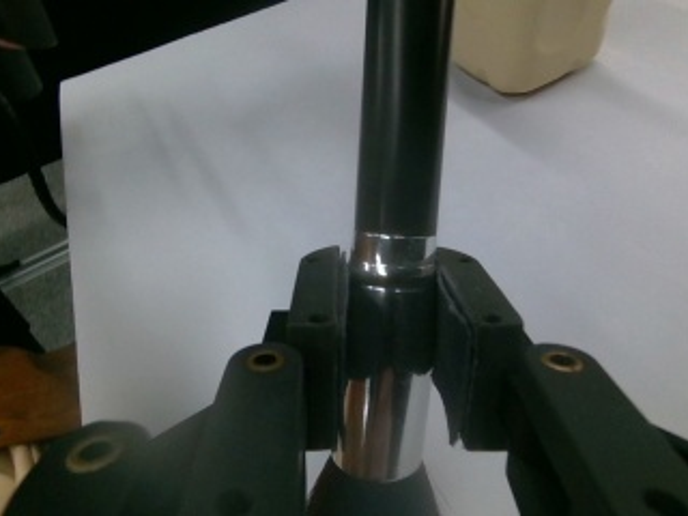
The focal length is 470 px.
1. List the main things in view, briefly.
Black gripper, black and silver rod, white surface, beige object
2. Depth estimate for the spot at (151, 295), please.
Somewhere near 10.0 inches.
3. Checking: how far is the silver ferrule at (388, 259) from my camera right now?
3.2 inches or so.
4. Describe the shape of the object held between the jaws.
Long, straight cylinder
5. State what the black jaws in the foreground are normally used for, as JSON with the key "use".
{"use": "gripping and holding objects"}
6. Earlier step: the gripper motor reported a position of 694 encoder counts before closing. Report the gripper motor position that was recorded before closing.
The gripper motor position before closing was 694 encoder counts.
